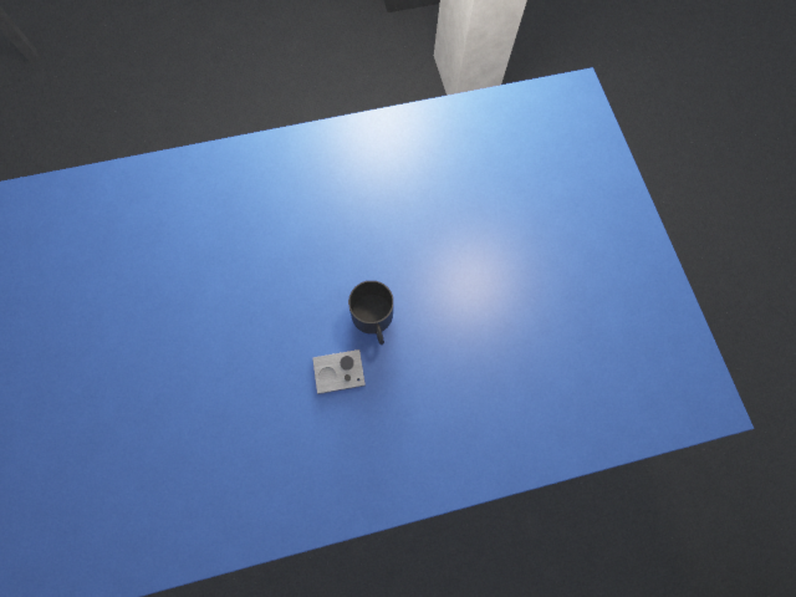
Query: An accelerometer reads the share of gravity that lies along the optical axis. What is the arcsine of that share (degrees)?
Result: 72°
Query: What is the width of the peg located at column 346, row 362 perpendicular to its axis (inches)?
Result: 1 inch
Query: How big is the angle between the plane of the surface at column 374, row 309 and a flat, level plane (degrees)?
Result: 0°
